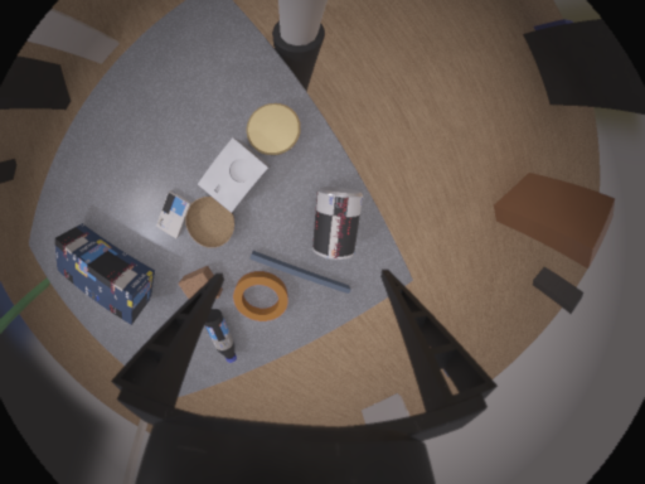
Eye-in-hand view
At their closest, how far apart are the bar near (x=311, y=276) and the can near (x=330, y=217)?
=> 5.7 cm
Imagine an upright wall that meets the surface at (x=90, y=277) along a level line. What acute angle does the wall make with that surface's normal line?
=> 1 deg
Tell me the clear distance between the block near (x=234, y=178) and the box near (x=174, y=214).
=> 5.7 cm
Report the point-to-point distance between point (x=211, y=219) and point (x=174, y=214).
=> 7.4 cm
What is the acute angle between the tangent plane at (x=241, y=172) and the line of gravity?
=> 89 deg
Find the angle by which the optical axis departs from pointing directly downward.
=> 23 deg
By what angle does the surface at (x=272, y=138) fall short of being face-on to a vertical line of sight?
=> 0 deg
